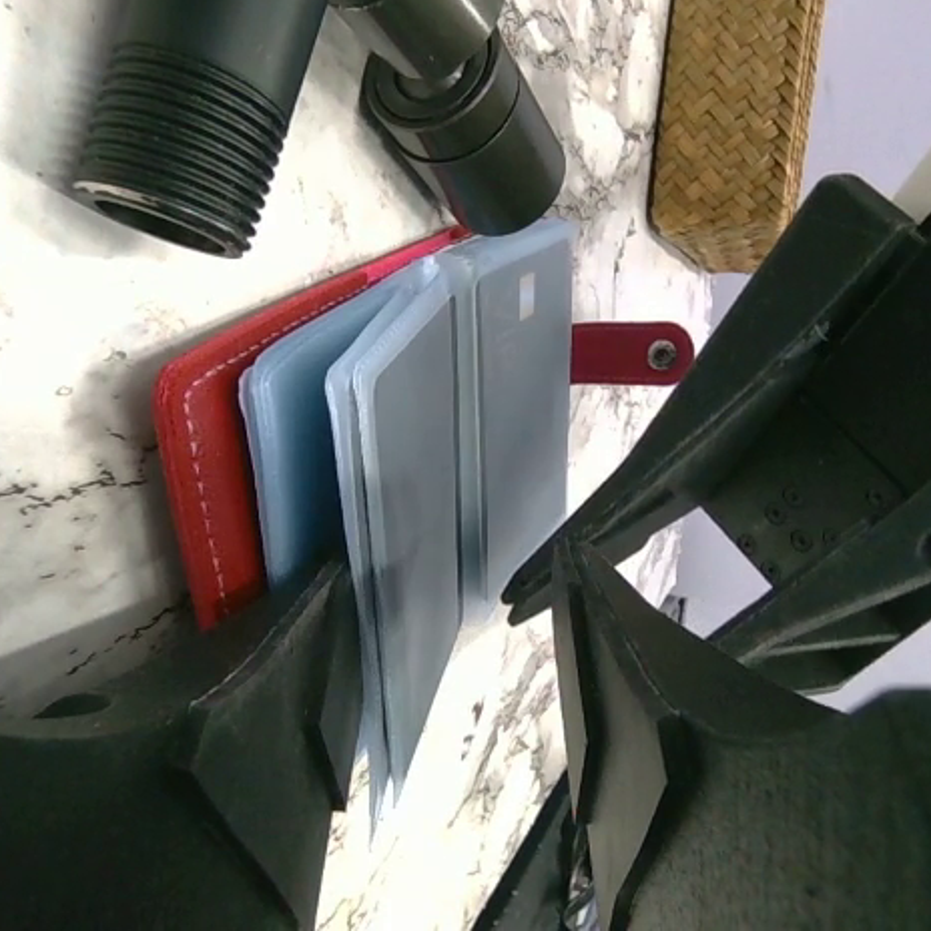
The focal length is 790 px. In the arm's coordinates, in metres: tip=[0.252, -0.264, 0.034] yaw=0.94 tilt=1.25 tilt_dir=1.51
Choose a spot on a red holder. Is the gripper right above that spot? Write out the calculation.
Red holder: pixel (195, 394)
Where the gripper would land: (414, 551)
Gap right in the image ≈ -0.044 m
Gap up in the image ≈ 0.042 m
Image right, in the arm's axes = (cos(yaw), sin(yaw)) = (cos(0.94), sin(0.94)) = (0.590, 0.808)
Image up, in the arm's axes = (-sin(yaw), cos(yaw)) = (-0.808, 0.590)
Move = gap right · image right + gap up · image up = -0.044 · (0.590, 0.808) + 0.042 · (-0.808, 0.590) = (-0.060, -0.011) m
Goal = tip + move = (0.252, -0.264) + (-0.060, -0.011) = (0.192, -0.275) m
Distance to move = √((-0.060)² + (-0.011)²) = 0.061 m
Lined up (within 0.02 m)? 0.061 ≥ 0.02, so no
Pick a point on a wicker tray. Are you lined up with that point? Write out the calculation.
Wicker tray: pixel (743, 37)
Where the gripper would land: (414, 551)
Gap right in the image ≈ 0.289 m
Gap up in the image ≈ 0.132 m
Image right, in the arm's axes = (cos(yaw), sin(yaw)) = (cos(0.94), sin(0.94)) = (0.590, 0.808)
Image up, in the arm's axes = (-sin(yaw), cos(yaw)) = (-0.808, 0.590)
Move = gap right · image right + gap up · image up = 0.289 · (0.590, 0.808) + 0.132 · (-0.808, 0.590) = (0.064, 0.311) m
Goal = tip + move = (0.252, -0.264) + (0.064, 0.311) = (0.316, 0.047) m
Distance to move = √(0.064² + 0.311²) = 0.318 m
Lined up (within 0.02 m)? 0.318 ≥ 0.02, so no
